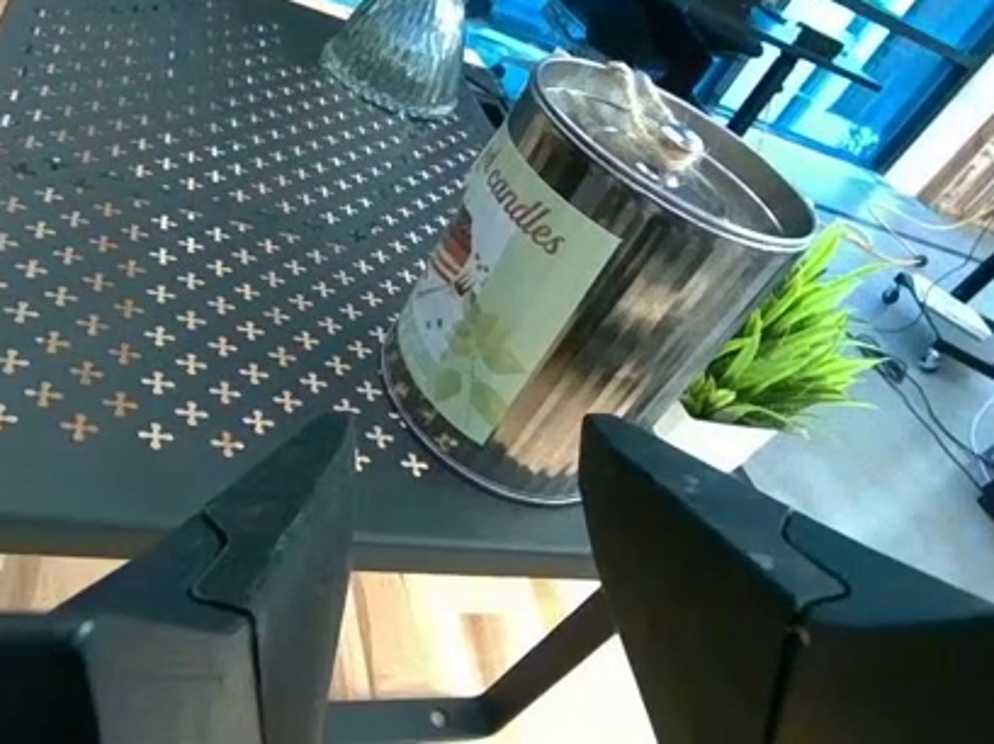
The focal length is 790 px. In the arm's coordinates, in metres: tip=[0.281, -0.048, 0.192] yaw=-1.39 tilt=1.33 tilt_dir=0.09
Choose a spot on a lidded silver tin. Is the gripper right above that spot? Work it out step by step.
Lidded silver tin: at (601, 268)
Going straight down, the gripper lands at: (317, 693)
Offset right in the picture: about 0.032 m
Offset up in the picture: about 0.061 m
Picture right, in the arm's axes = (cos(yaw), sin(yaw)) = (cos(-1.39), sin(-1.39)) = (0.180, -0.984)
Picture up, in the arm's axes = (-sin(yaw), cos(yaw)) = (0.984, 0.180)
Move = offset right * picture right + offset up * picture up = 0.032 * (0.180, -0.984) + 0.061 * (0.984, 0.180) = (0.066, -0.021) m
Target = tip + move = (0.281, -0.048) + (0.066, -0.021) = (0.347, -0.069) m
Length of the move = sqrt(0.066^2 + (-0.021)^2) = 0.069 m
Lined up (within 0.02 m)? 0.069 >= 0.02, so no
